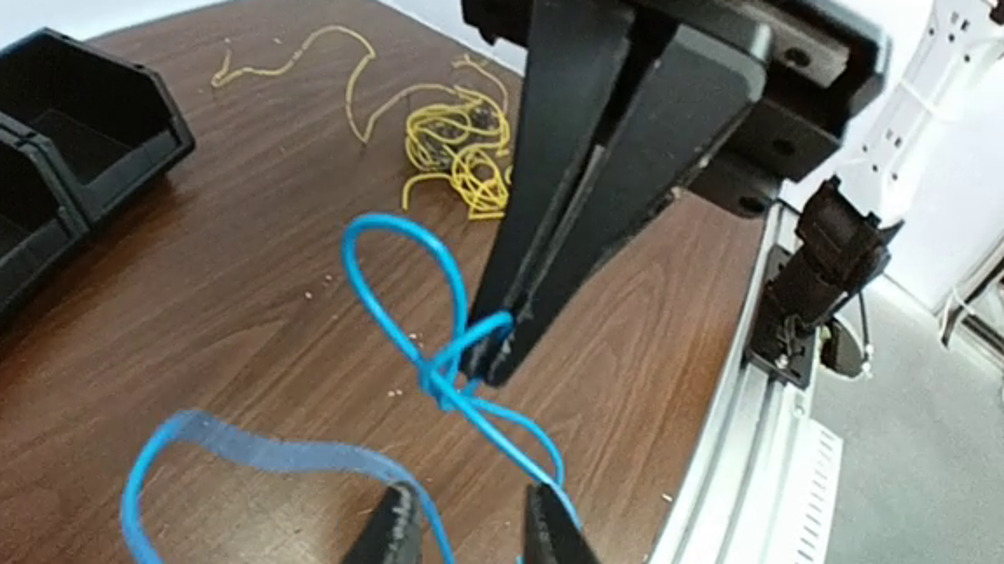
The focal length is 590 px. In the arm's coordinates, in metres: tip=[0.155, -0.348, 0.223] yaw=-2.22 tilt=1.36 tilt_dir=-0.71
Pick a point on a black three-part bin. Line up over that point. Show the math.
Black three-part bin: pixel (25, 151)
Where the gripper would land: below the picture
Error right in the picture: about -0.253 m
Error up in the picture: about 0.209 m
Picture right, in the arm's axes = (cos(yaw), sin(yaw)) = (cos(-2.22), sin(-2.22)) = (-0.605, -0.797)
Picture up, in the arm's axes = (-sin(yaw), cos(yaw)) = (0.797, -0.605)
Move = error right * picture right + error up * picture up = -0.253 * (-0.605, -0.797) + 0.209 * (0.797, -0.605) = (0.320, 0.075) m
New position = tip + move = (0.155, -0.348) + (0.320, 0.075) = (0.475, -0.273) m
Length of the move = sqrt(0.320^2 + 0.075^2) = 0.329 m
Lined up already (within 0.02 m)? 0.329 >= 0.02, so no
